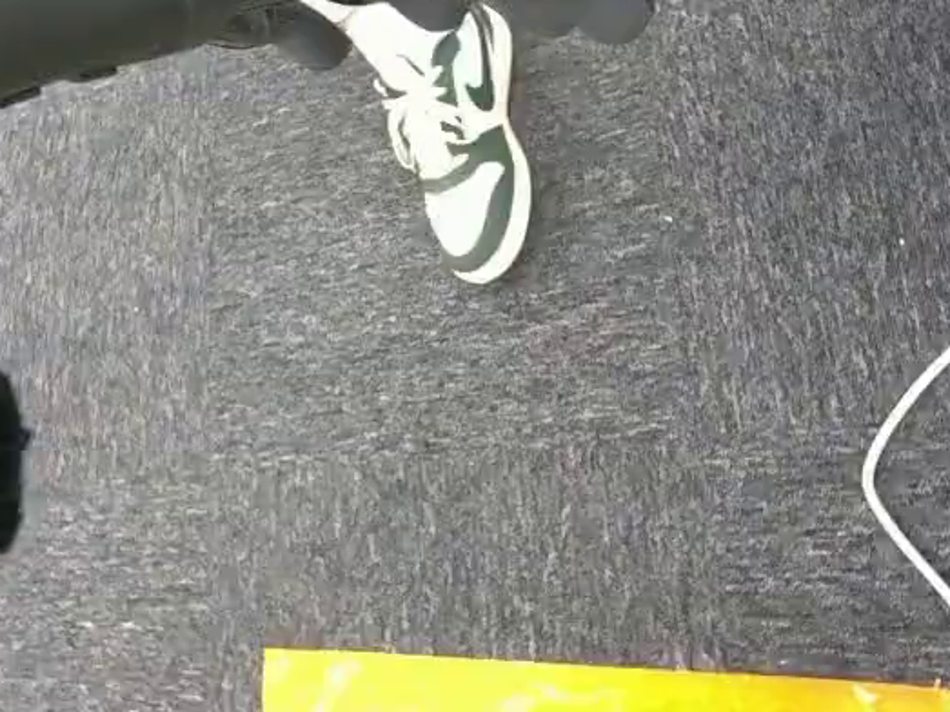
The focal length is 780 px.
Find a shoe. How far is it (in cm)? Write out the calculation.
Pixel: (445, 68)
Endpoints: (392, 144), (511, 80)
Span in the image = sqrt((511 - 392)^2 + (144 - 80)^2) = 135 px
True span ≈ 10.8 cm
Distance from the camera = focal length * true span / span in the image = 780 * 10.8 / 135 = 62.4 cm
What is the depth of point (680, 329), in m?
0.55
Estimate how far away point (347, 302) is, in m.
0.69
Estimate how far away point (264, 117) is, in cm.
78.4
